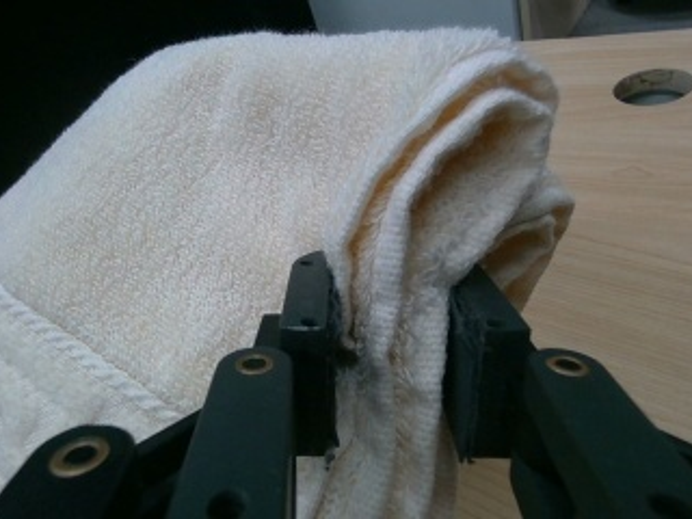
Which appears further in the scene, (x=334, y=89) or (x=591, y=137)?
(x=591, y=137)

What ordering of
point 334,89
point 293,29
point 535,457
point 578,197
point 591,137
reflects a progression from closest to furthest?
point 535,457, point 334,89, point 578,197, point 591,137, point 293,29

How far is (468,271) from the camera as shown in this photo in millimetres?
82

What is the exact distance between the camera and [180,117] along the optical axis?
0.108 meters

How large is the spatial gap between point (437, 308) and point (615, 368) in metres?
0.168

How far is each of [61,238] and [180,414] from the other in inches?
2.07

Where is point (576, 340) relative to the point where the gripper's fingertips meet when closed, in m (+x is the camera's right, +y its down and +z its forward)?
(0.101, 0.032, 0.111)

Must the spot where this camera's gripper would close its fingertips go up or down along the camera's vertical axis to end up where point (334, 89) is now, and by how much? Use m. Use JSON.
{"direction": "up", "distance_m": 0.040}

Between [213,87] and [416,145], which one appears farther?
[213,87]

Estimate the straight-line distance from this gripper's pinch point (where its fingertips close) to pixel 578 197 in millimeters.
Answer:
224

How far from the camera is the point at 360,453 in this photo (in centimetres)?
8.0

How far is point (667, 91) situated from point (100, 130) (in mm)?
364

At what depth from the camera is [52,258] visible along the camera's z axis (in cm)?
10.3

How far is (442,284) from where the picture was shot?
0.081 meters

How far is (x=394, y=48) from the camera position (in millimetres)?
89

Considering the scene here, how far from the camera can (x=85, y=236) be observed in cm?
10.1

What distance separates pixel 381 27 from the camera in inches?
59.30

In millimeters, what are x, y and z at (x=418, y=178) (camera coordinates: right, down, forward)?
(12, -13, 78)

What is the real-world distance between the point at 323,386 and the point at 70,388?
0.052m

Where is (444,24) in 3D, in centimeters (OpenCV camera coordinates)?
(30.0, -71.4, 142.7)

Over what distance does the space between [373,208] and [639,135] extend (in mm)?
300

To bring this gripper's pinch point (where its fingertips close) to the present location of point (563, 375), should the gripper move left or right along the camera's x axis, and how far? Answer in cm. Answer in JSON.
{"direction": "right", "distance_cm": 2.2}

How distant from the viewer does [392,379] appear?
0.079m

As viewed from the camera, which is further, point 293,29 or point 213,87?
point 293,29

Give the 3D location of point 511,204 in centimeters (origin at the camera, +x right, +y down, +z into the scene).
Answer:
(2.8, -0.9, 8.1)

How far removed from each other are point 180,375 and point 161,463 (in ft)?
0.083

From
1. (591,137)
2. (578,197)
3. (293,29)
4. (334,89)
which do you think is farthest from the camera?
(293,29)
